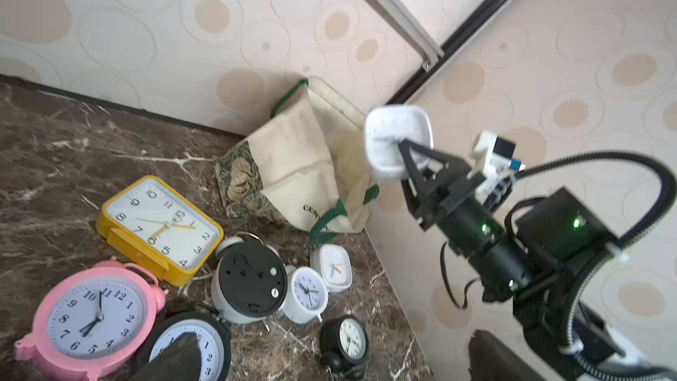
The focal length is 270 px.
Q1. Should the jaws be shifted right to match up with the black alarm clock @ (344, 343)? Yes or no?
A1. yes

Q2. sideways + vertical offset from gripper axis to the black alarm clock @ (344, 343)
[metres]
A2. 0.018 to the right and 0.358 down

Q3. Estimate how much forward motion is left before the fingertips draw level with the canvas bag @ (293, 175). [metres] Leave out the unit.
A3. 0.388

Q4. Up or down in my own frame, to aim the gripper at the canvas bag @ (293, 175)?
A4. down

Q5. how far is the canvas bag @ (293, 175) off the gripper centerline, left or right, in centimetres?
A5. 7.3 to the left

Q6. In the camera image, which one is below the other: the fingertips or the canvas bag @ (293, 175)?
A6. the fingertips

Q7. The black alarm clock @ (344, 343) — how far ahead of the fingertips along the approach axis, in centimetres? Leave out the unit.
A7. 26.1

